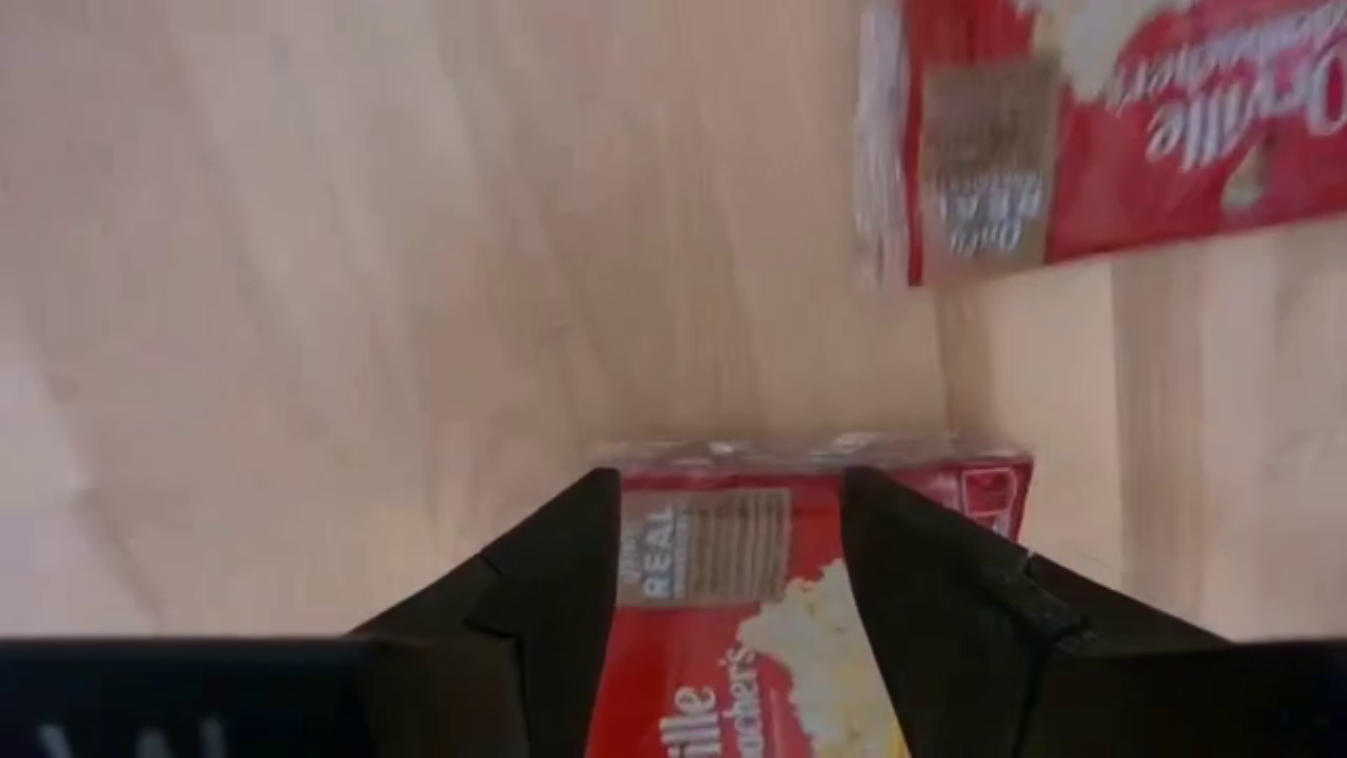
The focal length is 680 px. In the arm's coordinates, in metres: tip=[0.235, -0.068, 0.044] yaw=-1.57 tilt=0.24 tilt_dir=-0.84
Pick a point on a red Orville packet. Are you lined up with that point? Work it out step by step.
Red Orville packet: at (1200, 104)
Going straight down, the gripper lands at: (692, 440)
Gap right in the image ≈ 0.106 m
Gap up in the image ≈ 0.071 m
Image right, in the arm's axes = (cos(yaw), sin(yaw)) = (cos(-1.57), sin(-1.57)) = (0.001, -1.000)
Image up, in the arm's axes = (-sin(yaw), cos(yaw)) = (1.000, 0.001)
Move = gap right * image right + gap up * image up = 0.106 * (0.001, -1.000) + 0.071 * (1.000, 0.001) = (0.071, -0.106) m
New position = tip + move = (0.235, -0.068) + (0.071, -0.106) = (0.306, -0.174) m
Distance to move = sqrt(0.071^2 + (-0.106)^2) = 0.128 m
Lined up (within 0.02 m)? 0.128 >= 0.02, so no
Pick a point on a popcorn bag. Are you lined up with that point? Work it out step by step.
Popcorn bag: at (741, 672)
Going straight down, the gripper lands at: (692, 440)
Gap right in the image ≈ 0.009 m
Gap up in the image ≈ -0.052 m
Image right, in the arm's axes = (cos(yaw), sin(yaw)) = (cos(-1.57), sin(-1.57)) = (0.001, -1.000)
Image up, in the arm's axes = (-sin(yaw), cos(yaw)) = (1.000, 0.001)
Move = gap right * image right + gap up * image up = 0.009 * (0.001, -1.000) + (-0.052) * (1.000, 0.001) = (-0.052, -0.009) m
New position = tip + move = (0.235, -0.068) + (-0.052, -0.009) = (0.183, -0.077) m
Distance to move = sqrt((-0.052)^2 + (-0.009)^2) = 0.053 m
Lined up (within 0.02 m)? 0.053 >= 0.02, so no
